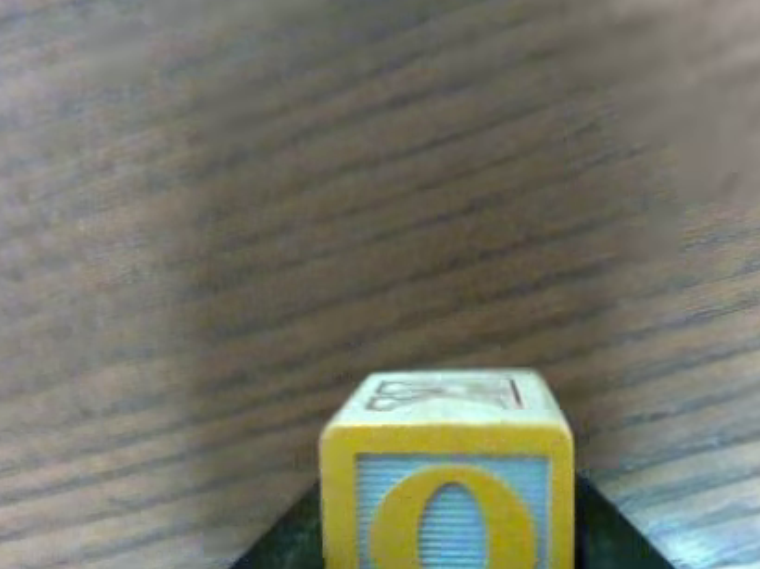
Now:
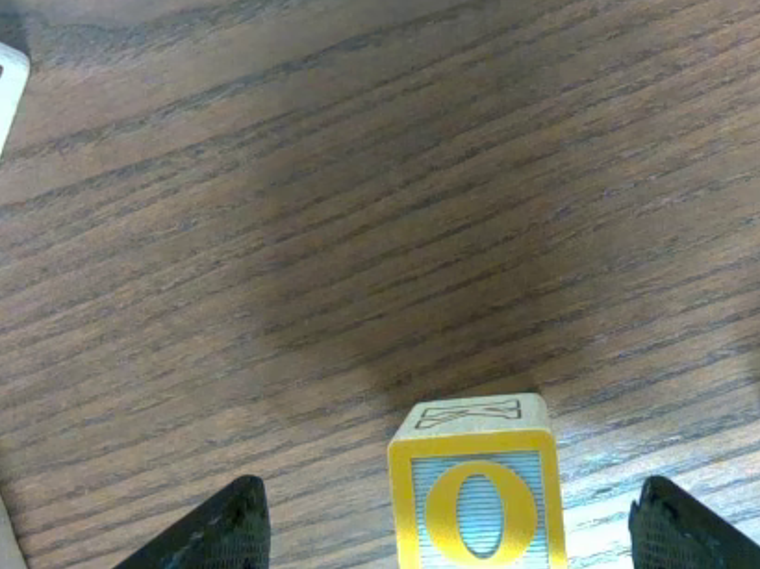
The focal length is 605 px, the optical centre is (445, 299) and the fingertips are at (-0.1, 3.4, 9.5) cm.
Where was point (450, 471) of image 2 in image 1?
[414, 476]
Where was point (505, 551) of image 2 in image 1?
out of view
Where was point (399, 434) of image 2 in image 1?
[341, 417]
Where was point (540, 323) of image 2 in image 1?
[545, 277]
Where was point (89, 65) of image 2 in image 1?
out of view
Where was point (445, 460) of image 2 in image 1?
[408, 459]
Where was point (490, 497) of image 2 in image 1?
[469, 518]
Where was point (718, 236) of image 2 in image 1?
out of view
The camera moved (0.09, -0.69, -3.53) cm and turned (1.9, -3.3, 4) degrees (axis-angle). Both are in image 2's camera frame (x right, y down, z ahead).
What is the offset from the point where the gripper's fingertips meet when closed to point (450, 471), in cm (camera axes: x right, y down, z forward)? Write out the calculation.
In image 1: (414, 476)
Lens distortion: small
With the camera's turn undone = (414, 476) rotated by (-1.9, 3.3, -4) degrees = (462, 498)
Disparity in y = 498 - 471 = 27 px
Pixels from centre = 498 - 299 = 199 px
Depth = (focal length * move down - pixels from centre * move ahead) / disparity = (605 * (-0.69) - 199 * (-3.53)) / 27 = (-417.45 - (-702.47)) / 27 = 285.02 / 27 = 10.6 cm
Right of the camera = (x - centre x) * depth / focal length = (450 - 445) * 10.6 / 605 = 0.1 cm
Down from the camera = (y - centre y) * depth / focal length = (471 - 299) * 10.6 / 605 = 3.0 cm
From the fingertips = (right, down, depth) - fingertips = (0.1, 3.0, 10.6) - (-0.1, 3.4, 9.5) = (0.2, -0.4, 1.1) cm
Between the fingers? maybe
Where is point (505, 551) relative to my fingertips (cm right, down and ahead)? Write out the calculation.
In image 1: out of view, so can't triangulate
Depth by eye ≈ 10.2 cm
Right of the camera = (x - centre x) * depth / focal length = (505 - 445) * 10.2 / 605 = 1.0 cm
Down from the camera = (y - centre y) * depth / focal length = (551 - 299) * 10.2 / 605 = 4.2 cm
From the fingertips = (right, down, depth) - fingertips = (1.0, 4.2, 10.2) - (-0.1, 3.4, 9.5) = (1.1, 0.8, 0.7) cm
Between the fingers? maybe
